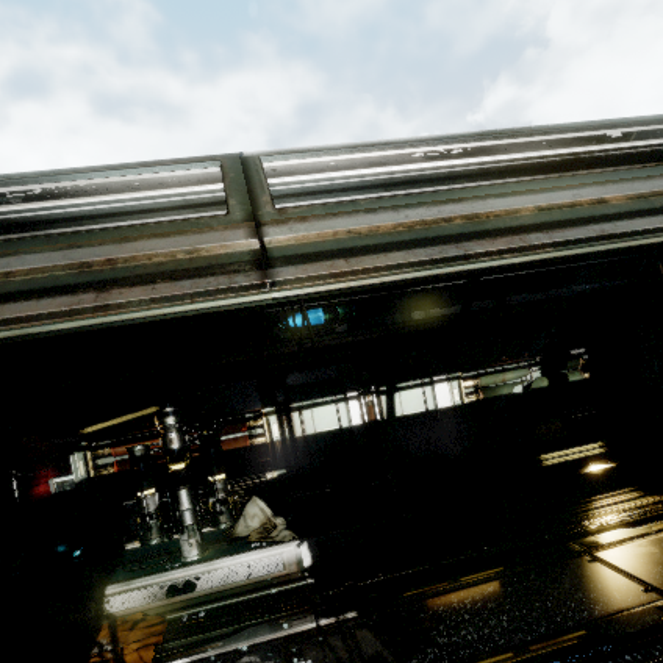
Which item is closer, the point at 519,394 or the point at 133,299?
the point at 133,299

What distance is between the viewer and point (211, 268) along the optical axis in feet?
5.97

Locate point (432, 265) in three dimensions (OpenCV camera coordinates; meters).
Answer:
(0.37, -0.23, 1.79)

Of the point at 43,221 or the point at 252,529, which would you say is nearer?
the point at 43,221

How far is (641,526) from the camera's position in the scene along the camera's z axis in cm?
683

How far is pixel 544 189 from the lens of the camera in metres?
2.24

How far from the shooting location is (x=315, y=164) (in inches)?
174

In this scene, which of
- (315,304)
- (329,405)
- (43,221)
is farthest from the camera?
(329,405)

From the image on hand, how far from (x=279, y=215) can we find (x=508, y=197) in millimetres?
994

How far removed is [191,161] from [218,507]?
6.34m

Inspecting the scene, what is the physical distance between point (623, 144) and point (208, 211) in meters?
2.79

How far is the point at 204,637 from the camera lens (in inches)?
235

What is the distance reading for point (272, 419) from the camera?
31.5 feet

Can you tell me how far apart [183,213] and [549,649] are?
4795 millimetres

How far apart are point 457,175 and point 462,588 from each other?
4963 millimetres

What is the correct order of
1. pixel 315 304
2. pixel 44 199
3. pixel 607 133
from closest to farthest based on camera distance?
1. pixel 44 199
2. pixel 607 133
3. pixel 315 304

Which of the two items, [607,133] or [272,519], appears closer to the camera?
[607,133]

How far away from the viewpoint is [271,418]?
9583 mm

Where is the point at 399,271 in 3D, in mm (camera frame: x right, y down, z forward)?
(244, -207, 1770)

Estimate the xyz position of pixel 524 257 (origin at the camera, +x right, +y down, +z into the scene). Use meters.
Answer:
(0.67, -0.25, 1.72)

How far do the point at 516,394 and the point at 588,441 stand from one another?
5.46ft

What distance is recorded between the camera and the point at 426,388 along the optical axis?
33.0ft

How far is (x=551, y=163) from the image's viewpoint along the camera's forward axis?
346 centimetres
